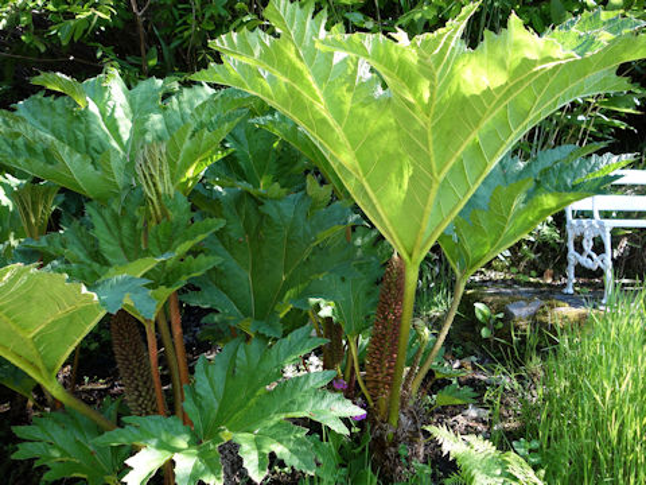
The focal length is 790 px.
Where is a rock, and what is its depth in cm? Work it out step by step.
Position in the image: (522, 309)
Opposite edges: (505, 314), (541, 305)
Apparent size = sqrt((541 - 505)^2 + (314 - 305)^2) = 37 px
Actual size: about 21.8 cm
Distance = focal length * actual size / apparent size = 790 * 21.8 / 37 = 465.5 cm
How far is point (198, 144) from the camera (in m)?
2.505
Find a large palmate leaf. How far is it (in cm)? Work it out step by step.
Position in the image: (521, 202)
Opposite edges: (444, 252), (625, 156)
Apparent size = sqrt((625 - 444)^2 + (252 - 156)^2) = 205 px
Actual size: about 69.6 cm
Distance = focal length * actual size / apparent size = 790 * 69.6 / 205 = 268.2 cm
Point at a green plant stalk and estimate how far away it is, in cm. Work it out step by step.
Position in the image: (403, 338)
Opposite edges: (392, 425), (413, 263)
Apparent size = sqrt((413 - 392)^2 + (425 - 263)^2) = 163 px
Actual size: about 54.3 cm
Distance = focal length * actual size / apparent size = 790 * 54.3 / 163 = 263.2 cm
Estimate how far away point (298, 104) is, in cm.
240.8
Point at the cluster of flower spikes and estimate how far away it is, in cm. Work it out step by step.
Position in the image: (385, 336)
Opposite edges: (378, 414), (396, 255)
Apparent size = sqrt((396 - 378)^2 + (414 - 255)^2) = 160 px
Actual size: about 55.1 cm
Distance = focal length * actual size / apparent size = 790 * 55.1 / 160 = 272.1 cm
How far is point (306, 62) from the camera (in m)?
2.270
